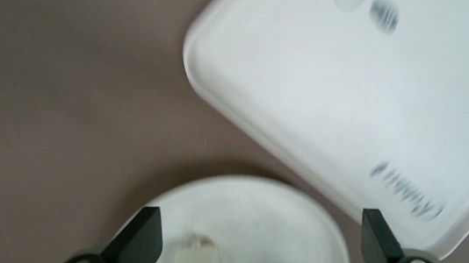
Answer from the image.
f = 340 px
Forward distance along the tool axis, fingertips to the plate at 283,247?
0.122 m

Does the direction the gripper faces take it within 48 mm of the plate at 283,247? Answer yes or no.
no

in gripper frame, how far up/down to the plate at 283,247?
down 0.076 m

